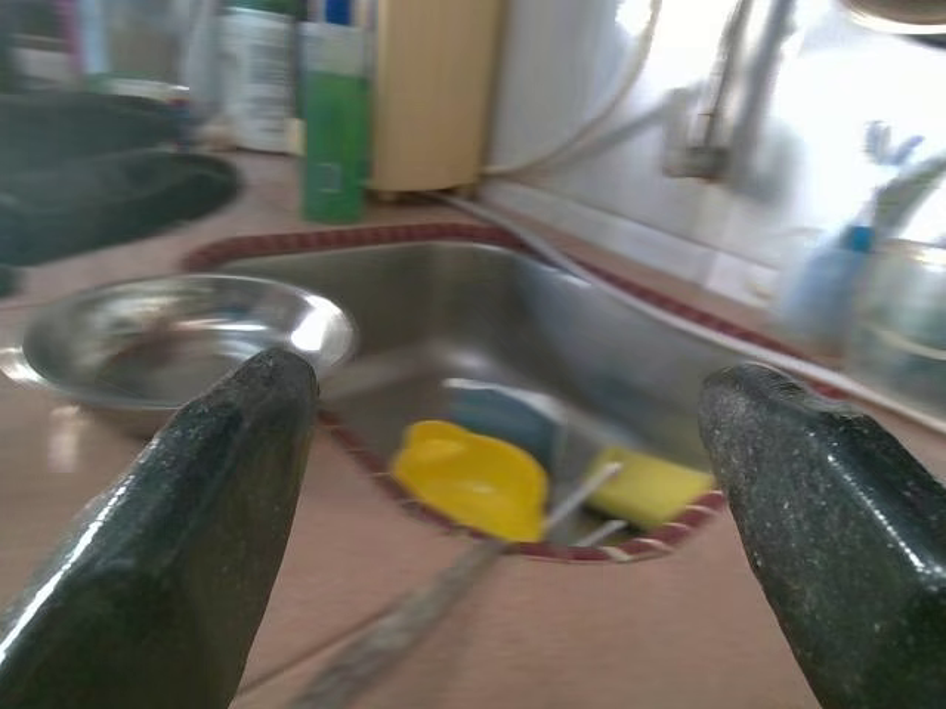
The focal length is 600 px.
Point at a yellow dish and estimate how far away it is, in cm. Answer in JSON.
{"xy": [481, 480], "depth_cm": 44.0}
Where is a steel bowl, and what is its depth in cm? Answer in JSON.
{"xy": [129, 350], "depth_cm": 29.8}
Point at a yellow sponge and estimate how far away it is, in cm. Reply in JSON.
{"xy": [652, 488], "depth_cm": 46.8}
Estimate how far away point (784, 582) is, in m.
0.076
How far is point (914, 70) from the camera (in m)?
0.410
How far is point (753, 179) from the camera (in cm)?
50.2
